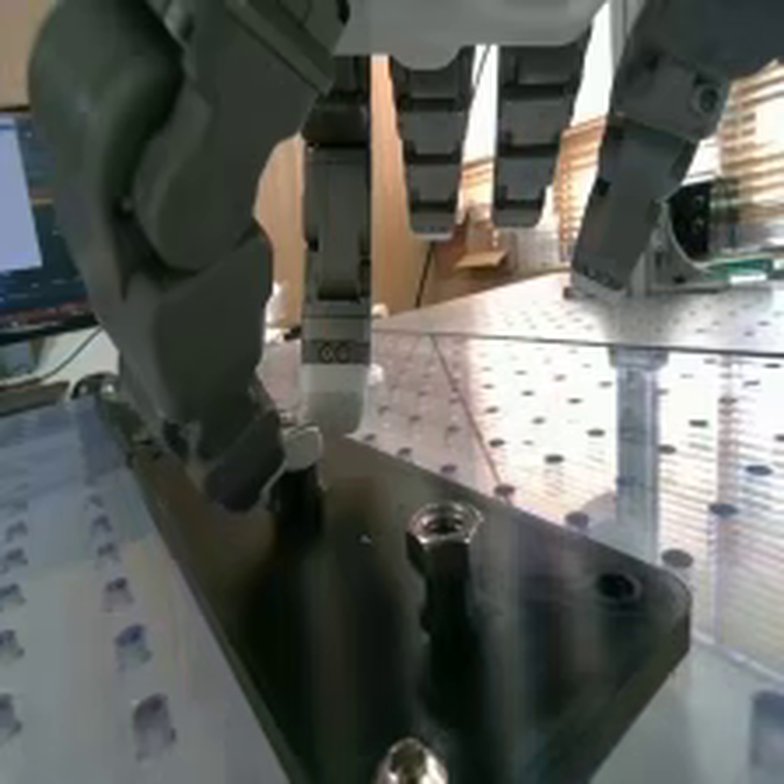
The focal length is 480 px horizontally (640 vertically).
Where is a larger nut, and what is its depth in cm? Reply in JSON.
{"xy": [439, 537], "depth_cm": 8.3}
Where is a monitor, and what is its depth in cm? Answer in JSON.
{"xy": [43, 288], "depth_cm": 89.1}
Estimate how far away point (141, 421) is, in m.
0.261
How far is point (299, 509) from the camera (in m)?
0.137
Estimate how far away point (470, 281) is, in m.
3.283
